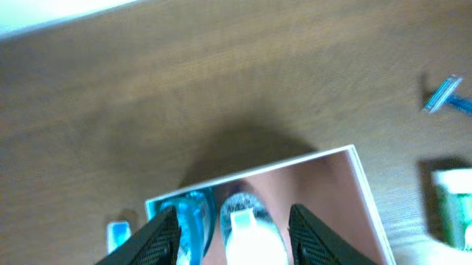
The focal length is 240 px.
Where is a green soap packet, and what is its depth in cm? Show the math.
Pixel: (453, 180)
Edge pixels: (452, 170), (452, 246)
Size in pixels = 246 - 170 = 76 px
Actual size ~ 8.5 cm
Depth = focal length * actual size / size in pixels = 240 * 8.5 / 76 = 26.8 cm
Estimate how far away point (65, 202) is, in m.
0.312
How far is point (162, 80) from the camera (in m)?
0.325
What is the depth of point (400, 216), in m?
0.287
